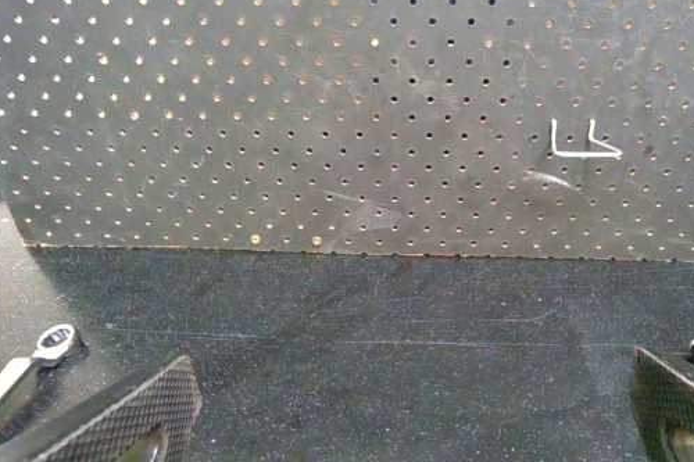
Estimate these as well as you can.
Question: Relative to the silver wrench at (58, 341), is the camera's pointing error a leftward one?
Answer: no

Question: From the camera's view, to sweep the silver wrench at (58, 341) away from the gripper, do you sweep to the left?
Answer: yes

